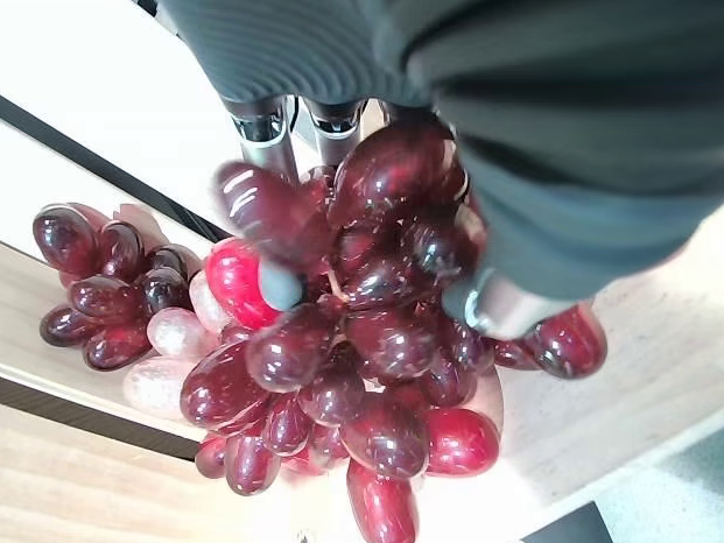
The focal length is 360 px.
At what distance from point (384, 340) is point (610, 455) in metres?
0.070

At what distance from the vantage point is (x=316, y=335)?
97 mm

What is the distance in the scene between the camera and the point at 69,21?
0.135 m

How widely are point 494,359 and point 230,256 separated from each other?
0.088m

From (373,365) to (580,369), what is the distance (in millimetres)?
65

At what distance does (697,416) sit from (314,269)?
105 millimetres

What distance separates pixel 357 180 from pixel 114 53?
0.378ft

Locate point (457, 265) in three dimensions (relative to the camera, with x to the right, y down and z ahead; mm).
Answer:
(24, -1, 90)

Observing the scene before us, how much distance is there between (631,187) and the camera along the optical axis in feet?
0.136

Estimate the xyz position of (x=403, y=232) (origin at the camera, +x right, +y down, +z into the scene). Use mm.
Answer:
(11, -10, 97)

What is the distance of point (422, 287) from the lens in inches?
3.82

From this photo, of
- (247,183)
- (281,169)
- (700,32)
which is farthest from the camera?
(281,169)

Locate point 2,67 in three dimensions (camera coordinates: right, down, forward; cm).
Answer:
(-13.1, -7.4, 13.9)

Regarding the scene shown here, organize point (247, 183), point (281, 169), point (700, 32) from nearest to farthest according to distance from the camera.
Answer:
point (700, 32), point (247, 183), point (281, 169)

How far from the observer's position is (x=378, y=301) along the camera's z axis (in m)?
0.099

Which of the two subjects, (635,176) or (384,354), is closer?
(635,176)

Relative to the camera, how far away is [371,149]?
0.095 meters

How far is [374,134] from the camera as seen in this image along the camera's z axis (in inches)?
3.82

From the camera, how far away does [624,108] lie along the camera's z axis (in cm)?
3.1

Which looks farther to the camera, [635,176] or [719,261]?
[719,261]

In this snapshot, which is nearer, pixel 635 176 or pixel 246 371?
pixel 635 176

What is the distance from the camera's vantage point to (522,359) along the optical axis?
0.379ft

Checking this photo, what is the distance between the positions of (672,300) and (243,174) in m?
0.119
